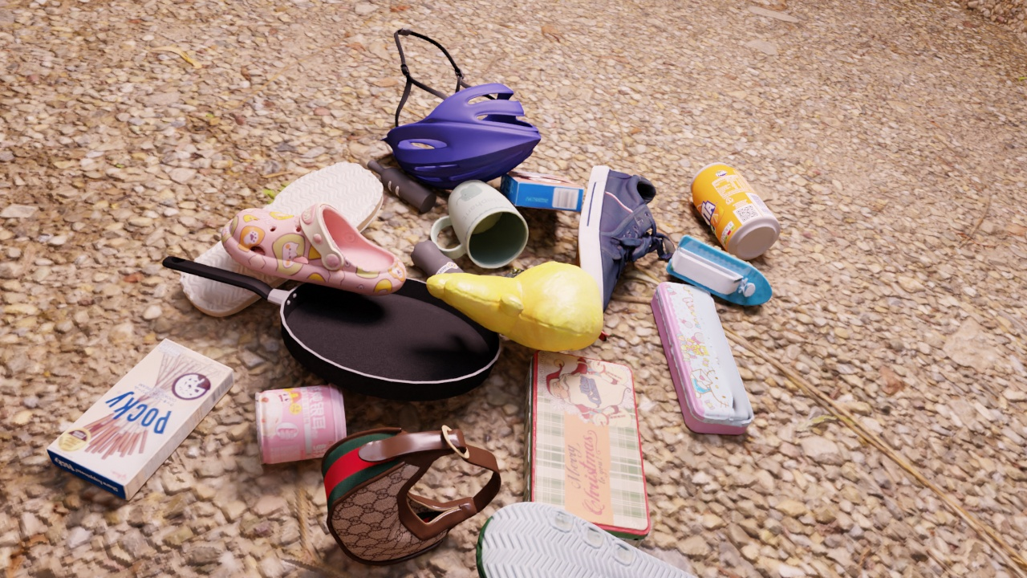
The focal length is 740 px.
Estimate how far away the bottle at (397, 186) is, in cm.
100.1
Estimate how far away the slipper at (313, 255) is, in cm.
78.7
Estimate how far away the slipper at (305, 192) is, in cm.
86.7
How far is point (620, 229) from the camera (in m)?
0.878
